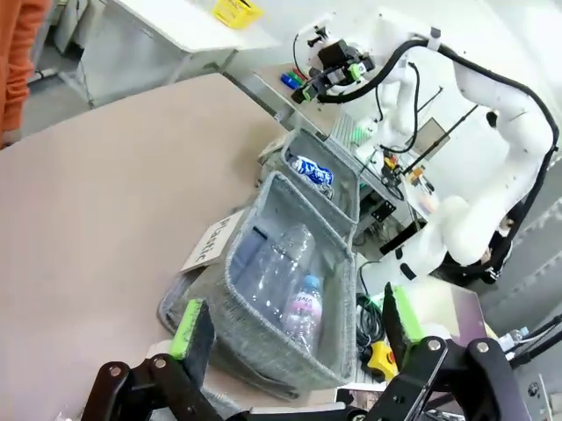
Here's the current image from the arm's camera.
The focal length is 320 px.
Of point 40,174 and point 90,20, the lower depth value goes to point 40,174.
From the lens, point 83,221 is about 0.34 m away.
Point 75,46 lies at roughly 1.84 m from the camera.
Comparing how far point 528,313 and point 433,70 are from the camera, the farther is point 433,70.
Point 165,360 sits 0.10 m from the camera.
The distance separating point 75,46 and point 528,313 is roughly 4.26 m.
